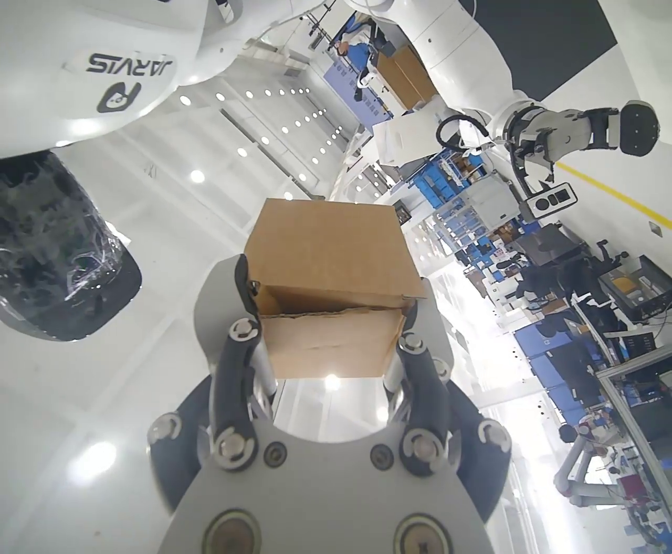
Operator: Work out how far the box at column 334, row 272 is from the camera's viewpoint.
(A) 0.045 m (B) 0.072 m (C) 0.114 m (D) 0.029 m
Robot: C
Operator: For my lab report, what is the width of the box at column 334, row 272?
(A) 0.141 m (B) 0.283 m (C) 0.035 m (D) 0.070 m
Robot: D
